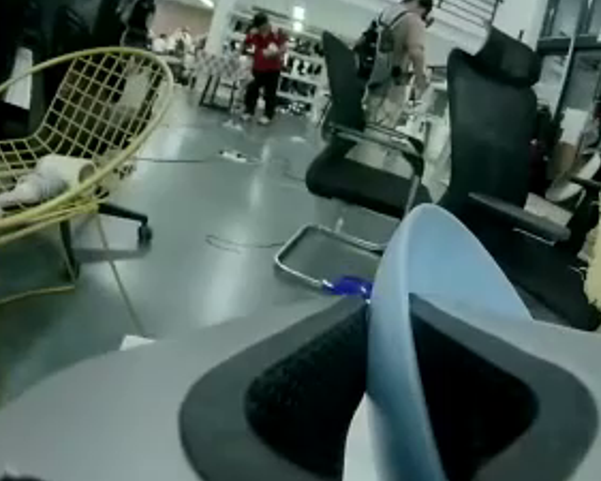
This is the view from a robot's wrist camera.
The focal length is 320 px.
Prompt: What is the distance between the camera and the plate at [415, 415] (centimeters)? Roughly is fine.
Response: The plate at [415, 415] appears at a camera distance of 9cm.

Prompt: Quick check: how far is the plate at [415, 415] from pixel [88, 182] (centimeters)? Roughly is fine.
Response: From the plate at [415, 415] to pixel [88, 182] it is 54cm.

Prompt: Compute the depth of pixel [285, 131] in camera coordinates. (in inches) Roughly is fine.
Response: Pixel [285, 131] appears at a camera distance of 159in.

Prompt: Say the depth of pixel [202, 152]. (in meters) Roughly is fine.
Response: The estimated depth of pixel [202, 152] from the camera is 2.53m.

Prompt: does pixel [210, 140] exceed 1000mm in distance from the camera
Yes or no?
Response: yes

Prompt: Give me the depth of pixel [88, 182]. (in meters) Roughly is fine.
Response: The estimated depth of pixel [88, 182] from the camera is 0.48m.

